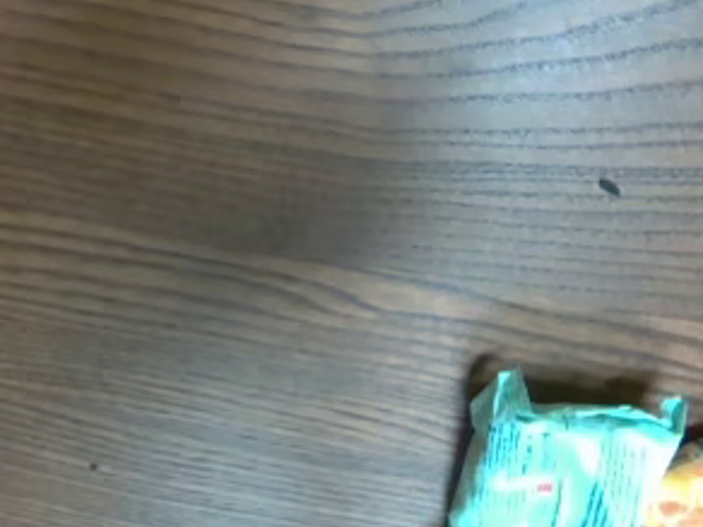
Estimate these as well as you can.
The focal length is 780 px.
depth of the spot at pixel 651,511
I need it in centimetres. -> 29.2
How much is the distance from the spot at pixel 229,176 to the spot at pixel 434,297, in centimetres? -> 8.5
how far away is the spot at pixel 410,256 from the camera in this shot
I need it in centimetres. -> 28.2
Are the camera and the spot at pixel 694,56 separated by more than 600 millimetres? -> No.
